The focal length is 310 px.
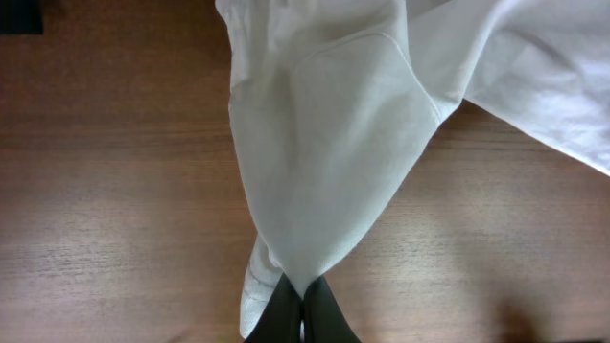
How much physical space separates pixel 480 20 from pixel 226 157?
0.262 metres

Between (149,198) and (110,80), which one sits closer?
(110,80)

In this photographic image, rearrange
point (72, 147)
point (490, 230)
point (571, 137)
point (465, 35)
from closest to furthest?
point (465, 35), point (72, 147), point (571, 137), point (490, 230)

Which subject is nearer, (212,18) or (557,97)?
(212,18)

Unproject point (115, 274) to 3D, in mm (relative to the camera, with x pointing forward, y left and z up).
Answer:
(351, 215, -117)

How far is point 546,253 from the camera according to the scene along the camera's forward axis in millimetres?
398

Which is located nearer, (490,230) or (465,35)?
(465,35)

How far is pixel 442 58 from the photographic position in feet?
0.909

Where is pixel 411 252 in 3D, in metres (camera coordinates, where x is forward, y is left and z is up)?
(0.378, -0.130, -0.099)

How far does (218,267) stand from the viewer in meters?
0.360

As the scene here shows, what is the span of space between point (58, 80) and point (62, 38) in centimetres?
3.7

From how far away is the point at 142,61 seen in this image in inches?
10.95

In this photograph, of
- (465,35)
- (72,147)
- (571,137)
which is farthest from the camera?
(571,137)

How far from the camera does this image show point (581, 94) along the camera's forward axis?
0.300m

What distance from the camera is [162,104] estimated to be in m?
0.292

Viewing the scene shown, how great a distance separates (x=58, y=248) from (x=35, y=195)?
0.063m

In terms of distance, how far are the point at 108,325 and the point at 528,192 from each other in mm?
528

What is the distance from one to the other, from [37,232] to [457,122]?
0.455 metres

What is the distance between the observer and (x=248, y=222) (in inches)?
13.52

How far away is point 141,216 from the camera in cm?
32.9

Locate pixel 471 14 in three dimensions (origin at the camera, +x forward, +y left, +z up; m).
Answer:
(0.265, -0.143, 0.135)

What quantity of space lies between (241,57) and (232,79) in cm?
2.2

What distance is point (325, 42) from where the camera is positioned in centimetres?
25.4
